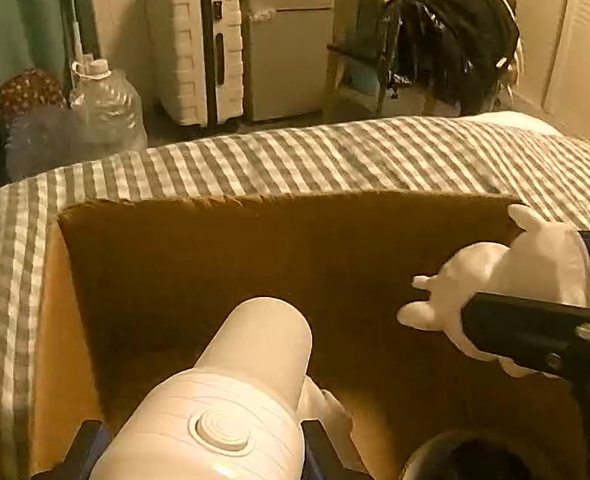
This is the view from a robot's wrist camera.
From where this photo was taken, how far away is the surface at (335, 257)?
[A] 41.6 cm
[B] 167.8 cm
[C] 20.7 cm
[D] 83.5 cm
[C]
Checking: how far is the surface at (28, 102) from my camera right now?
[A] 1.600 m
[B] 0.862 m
[A]
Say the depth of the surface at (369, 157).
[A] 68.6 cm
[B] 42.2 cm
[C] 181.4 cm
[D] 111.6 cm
[B]
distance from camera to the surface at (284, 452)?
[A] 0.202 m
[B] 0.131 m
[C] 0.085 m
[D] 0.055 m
[C]
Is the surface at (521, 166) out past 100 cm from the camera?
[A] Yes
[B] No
[B]
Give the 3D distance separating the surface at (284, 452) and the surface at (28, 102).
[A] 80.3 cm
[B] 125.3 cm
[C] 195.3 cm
[C]
